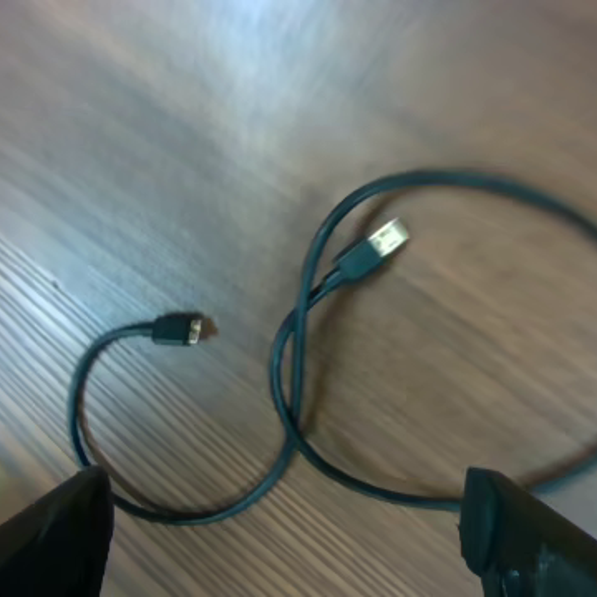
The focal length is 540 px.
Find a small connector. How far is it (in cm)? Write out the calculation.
Location: (176, 325)
Edges: (153, 329), (201, 329)
Apparent size = 201 − 153 = 48 px
True size ≈ 2.6 cm
Depth = focal length × true size ÷ apparent size = 540 × 2.6 ÷ 48 = 29.2 cm
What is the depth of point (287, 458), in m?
0.28
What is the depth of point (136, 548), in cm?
32.5
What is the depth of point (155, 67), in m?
0.26
